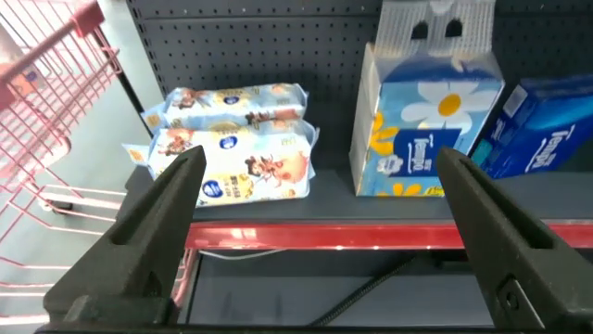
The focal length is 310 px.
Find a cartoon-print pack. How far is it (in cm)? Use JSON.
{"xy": [258, 168], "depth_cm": 40.3}
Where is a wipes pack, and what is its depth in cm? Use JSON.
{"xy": [431, 87], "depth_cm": 33.0}
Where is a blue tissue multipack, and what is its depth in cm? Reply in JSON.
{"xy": [542, 128], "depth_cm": 41.9}
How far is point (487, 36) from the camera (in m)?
0.35
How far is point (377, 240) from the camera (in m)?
0.45
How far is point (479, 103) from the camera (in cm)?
34.5
